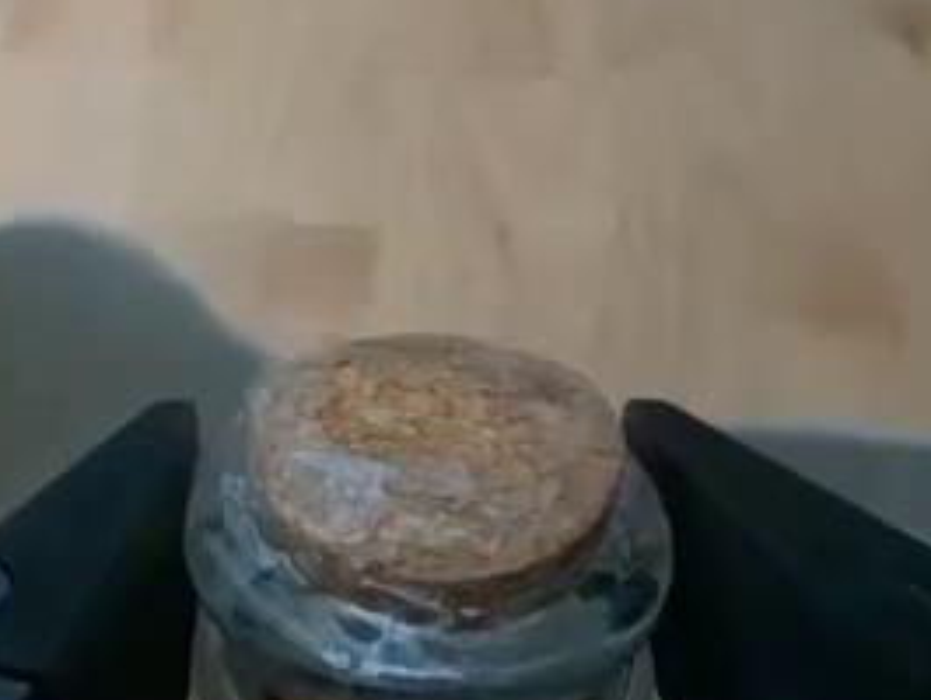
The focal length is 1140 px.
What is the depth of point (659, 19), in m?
0.25
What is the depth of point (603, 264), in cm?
20.9
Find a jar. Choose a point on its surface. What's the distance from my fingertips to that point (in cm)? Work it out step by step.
Where the fingertips would meet: at (408, 472), depth ≈ 11.0 cm
Jar: at (428, 523), depth ≈ 8.2 cm
Ahead = object depth - fingertip depth = 8.2 - 11.0 = -2.8 cm
Right of the fingertips ≈ -0.1 cm
Down from the fingertips ≈ -0.1 cm
Distance = √(ahead² + right² + down²) = √((-2.8)² + (-0.1)² + (-0.1)²) = 2.8 cm
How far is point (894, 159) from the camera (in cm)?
22.2
